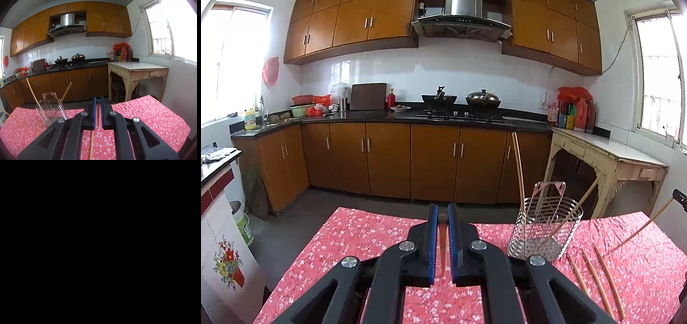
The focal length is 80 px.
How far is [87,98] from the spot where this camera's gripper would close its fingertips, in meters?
1.511

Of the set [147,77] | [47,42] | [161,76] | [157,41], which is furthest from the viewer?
[47,42]

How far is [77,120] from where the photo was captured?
0.066 m

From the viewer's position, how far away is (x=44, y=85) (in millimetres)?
1282

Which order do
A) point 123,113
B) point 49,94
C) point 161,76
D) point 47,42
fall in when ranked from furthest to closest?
point 47,42
point 161,76
point 123,113
point 49,94

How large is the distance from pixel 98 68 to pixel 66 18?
4.527 feet

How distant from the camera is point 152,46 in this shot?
114.7 cm

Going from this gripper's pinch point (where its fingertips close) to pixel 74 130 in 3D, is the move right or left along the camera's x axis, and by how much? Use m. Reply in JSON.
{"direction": "left", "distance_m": 0.021}

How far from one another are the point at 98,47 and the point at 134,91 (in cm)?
143.7

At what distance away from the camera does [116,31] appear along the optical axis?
142.9cm

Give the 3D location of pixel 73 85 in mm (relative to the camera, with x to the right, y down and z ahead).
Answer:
(-488, 94, 1412)

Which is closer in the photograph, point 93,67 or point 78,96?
point 93,67

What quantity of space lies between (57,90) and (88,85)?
654 mm

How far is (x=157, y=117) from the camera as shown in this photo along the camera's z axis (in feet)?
0.947

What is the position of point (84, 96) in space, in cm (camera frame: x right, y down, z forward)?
(-28.0, 34.4, 154.8)

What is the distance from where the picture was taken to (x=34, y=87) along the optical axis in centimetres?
123.7

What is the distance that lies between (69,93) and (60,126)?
1.519 metres

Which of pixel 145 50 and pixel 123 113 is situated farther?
pixel 145 50

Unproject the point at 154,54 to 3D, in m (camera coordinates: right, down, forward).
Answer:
(1.079, -0.505, 1.093)

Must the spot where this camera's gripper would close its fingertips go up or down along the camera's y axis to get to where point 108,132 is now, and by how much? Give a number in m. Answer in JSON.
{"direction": "down", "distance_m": 0.194}

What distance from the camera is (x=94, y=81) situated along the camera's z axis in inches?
58.12

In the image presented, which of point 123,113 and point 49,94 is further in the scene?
point 123,113

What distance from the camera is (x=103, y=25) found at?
4.365 feet

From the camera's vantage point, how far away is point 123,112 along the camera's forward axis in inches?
15.40

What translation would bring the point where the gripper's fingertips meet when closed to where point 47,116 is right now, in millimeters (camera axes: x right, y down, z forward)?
(-237, 132, 139)

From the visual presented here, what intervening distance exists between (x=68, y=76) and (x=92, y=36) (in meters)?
1.166

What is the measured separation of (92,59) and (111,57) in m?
0.492
